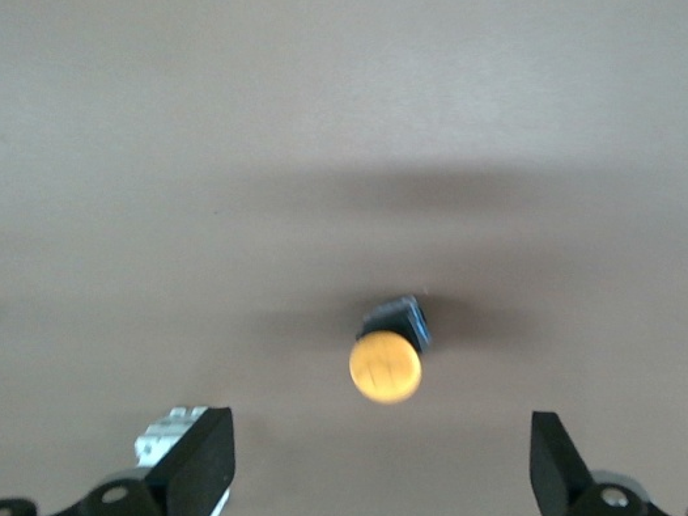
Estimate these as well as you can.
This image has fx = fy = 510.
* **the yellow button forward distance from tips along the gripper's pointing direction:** 4.3in
